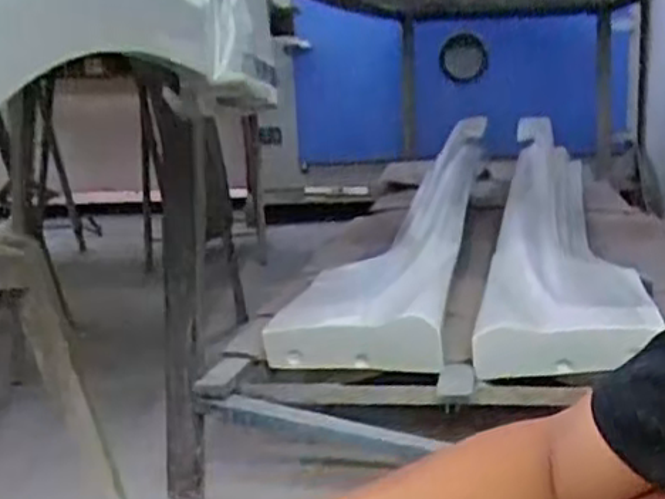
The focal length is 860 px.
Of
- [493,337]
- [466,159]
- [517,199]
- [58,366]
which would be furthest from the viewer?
[466,159]

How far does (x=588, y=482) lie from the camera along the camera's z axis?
1.207 feet

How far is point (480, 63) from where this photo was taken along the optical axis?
100.39 inches

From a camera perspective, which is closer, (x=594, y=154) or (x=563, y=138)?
(x=563, y=138)

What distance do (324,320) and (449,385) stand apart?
0.21m

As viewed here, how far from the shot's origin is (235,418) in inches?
44.95

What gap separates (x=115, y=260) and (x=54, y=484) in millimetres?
1441

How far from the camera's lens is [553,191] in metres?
1.91

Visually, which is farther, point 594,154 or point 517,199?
point 594,154

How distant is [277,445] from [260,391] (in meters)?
0.14

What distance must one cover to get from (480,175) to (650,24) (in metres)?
0.97

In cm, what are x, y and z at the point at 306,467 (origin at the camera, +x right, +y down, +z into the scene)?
(-4.0, 33.0, 130.5)

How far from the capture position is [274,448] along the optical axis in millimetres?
1280

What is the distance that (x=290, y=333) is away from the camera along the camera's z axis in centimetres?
123.9

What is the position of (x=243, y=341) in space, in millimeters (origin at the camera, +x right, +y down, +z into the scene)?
(-133, 139, 1308)

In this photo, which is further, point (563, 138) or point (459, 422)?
point (563, 138)

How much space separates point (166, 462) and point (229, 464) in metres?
0.10

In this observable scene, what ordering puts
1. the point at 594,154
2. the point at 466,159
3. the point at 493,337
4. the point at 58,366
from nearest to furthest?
the point at 58,366, the point at 493,337, the point at 466,159, the point at 594,154

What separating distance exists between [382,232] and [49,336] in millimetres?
1234

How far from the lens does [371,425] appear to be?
3.775 ft

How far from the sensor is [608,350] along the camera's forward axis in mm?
1183

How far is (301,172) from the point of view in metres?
2.89

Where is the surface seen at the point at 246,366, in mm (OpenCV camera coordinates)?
(-121, 165, 1224)
